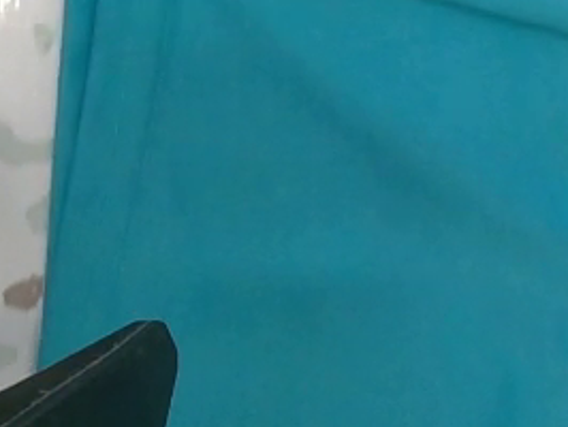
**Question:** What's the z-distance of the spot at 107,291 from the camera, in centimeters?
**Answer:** 24.7

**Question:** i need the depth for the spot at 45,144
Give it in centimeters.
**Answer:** 24.1

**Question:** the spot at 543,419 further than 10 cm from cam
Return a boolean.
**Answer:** true

